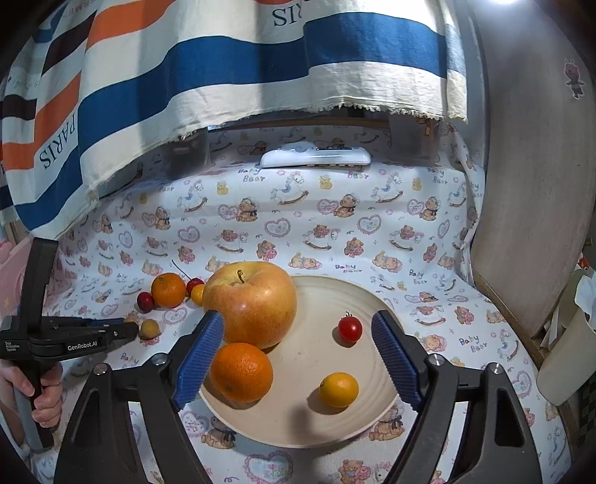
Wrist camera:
1. which is nearer, the point at column 305, row 134 or the point at column 401, row 309
Use a full sentence.
Between the point at column 305, row 134 and the point at column 401, row 309, the one that comes first in depth is the point at column 401, row 309.
2. How far is the point at column 305, row 134 located from the point at column 155, row 112? Roughly is fine. Use a full sentence.
The point at column 305, row 134 and the point at column 155, row 112 sit about 0.25 m from each other.
3. Estimate how far from the lens the point at column 429, row 351 is. Roughly is fine. Use a full sentence.
Along the camera's viewing axis, the point at column 429, row 351 is 0.20 m out.
